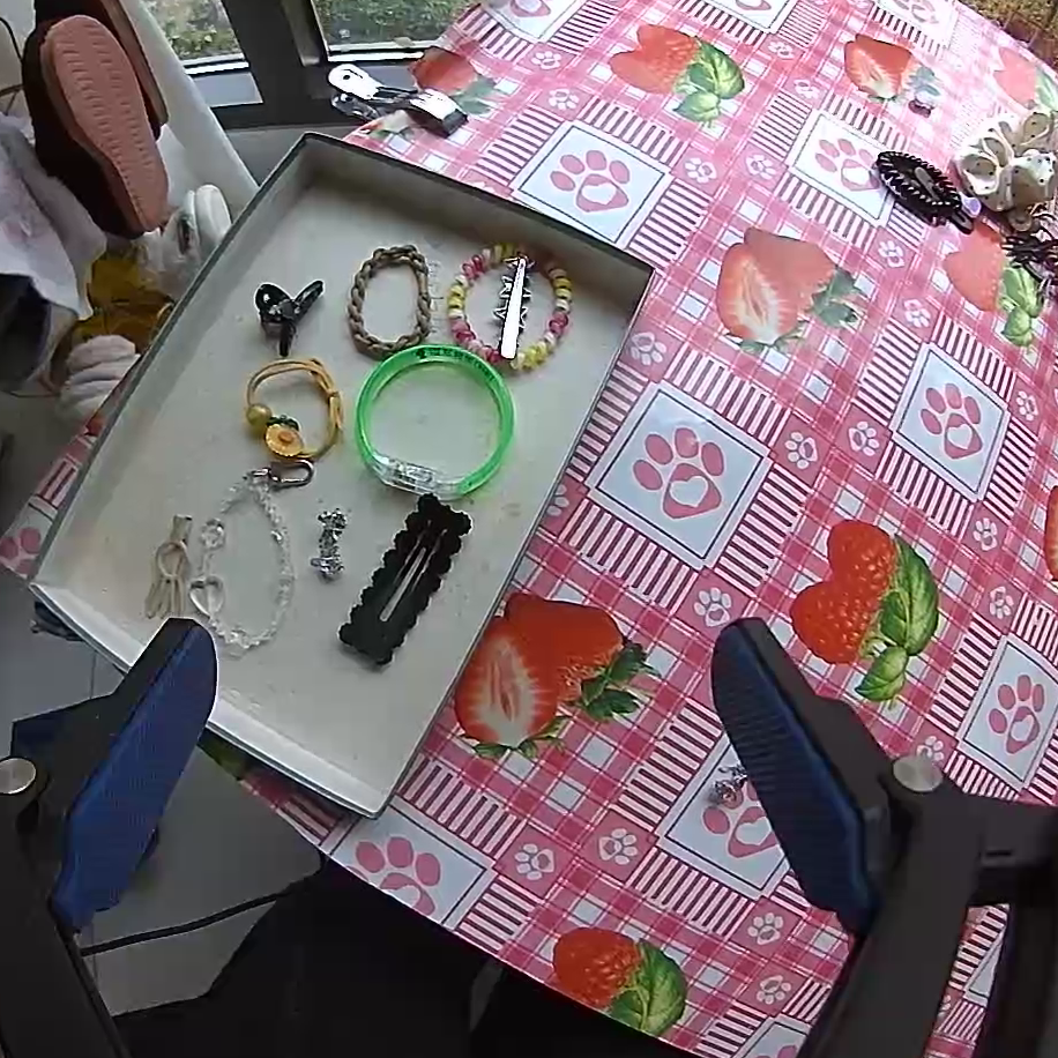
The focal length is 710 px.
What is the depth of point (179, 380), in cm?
37.0
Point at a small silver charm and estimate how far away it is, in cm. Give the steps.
Location: (327, 544)
Edges: (325, 580), (331, 510)
Size in pixels = √((331 − 325)² + (580 − 510)²) = 70 px
True size ≈ 3.4 cm
Depth = focal length × true size ÷ size in pixels = 710 × 3.4 ÷ 70 = 34.5 cm
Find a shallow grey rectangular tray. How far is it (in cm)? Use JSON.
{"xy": [134, 530], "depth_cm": 34.8}
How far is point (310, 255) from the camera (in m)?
0.385
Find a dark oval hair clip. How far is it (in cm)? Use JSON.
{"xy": [925, 186], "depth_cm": 37.6}
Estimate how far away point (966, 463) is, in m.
0.335
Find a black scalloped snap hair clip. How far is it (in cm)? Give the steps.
Location: (408, 579)
Edges: (360, 657), (450, 506)
Size in pixels = √((450 − 360)² + (657 − 506)²) = 176 px
True size ≈ 8.3 cm
Depth = focal length × true size ÷ size in pixels = 710 × 8.3 ÷ 176 = 33.5 cm
